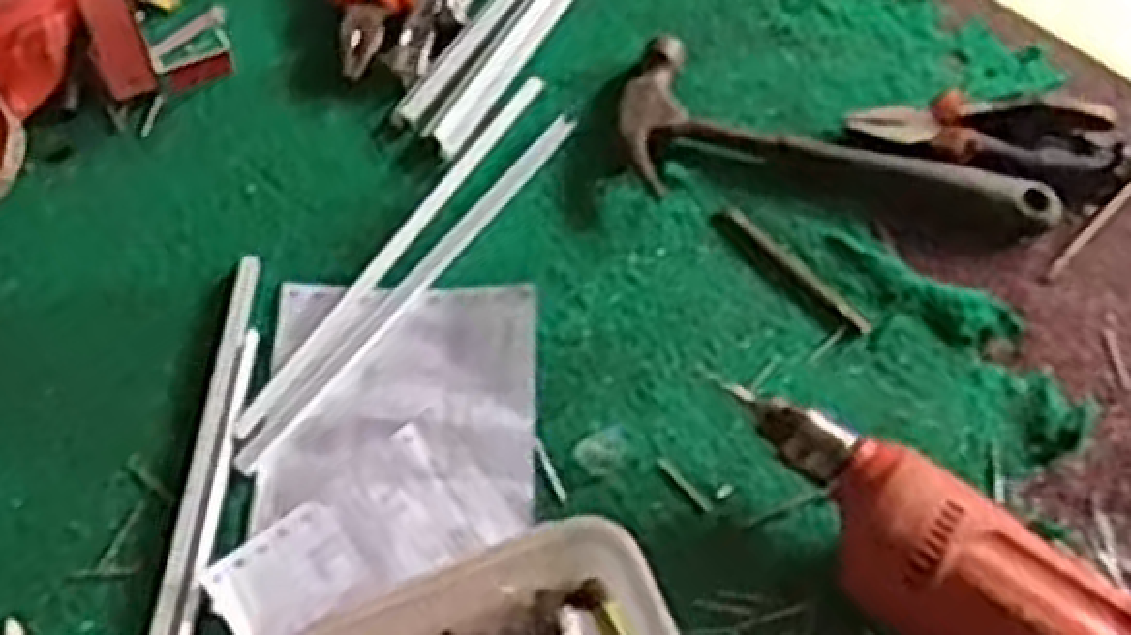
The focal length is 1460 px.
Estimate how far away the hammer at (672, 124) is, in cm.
83.9
